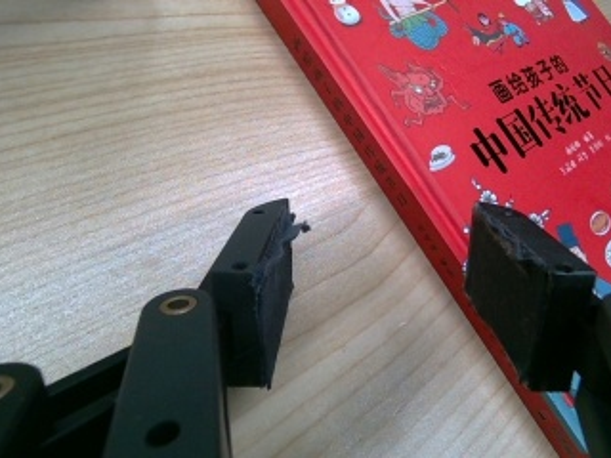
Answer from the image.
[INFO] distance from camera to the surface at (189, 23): 128 mm
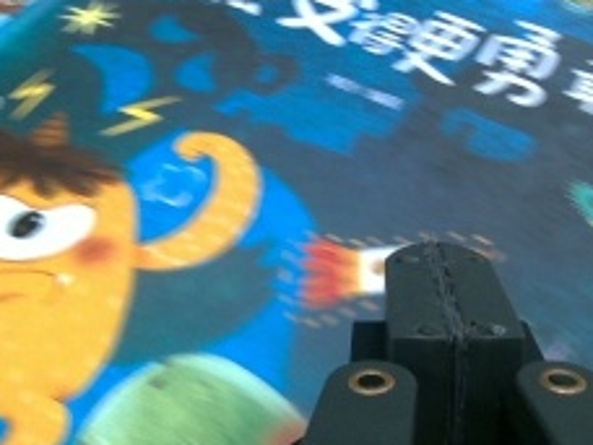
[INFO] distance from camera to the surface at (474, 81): 157 mm
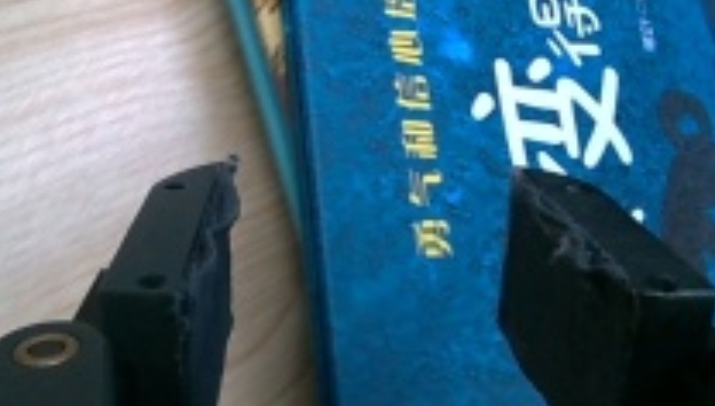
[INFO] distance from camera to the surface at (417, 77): 156 mm
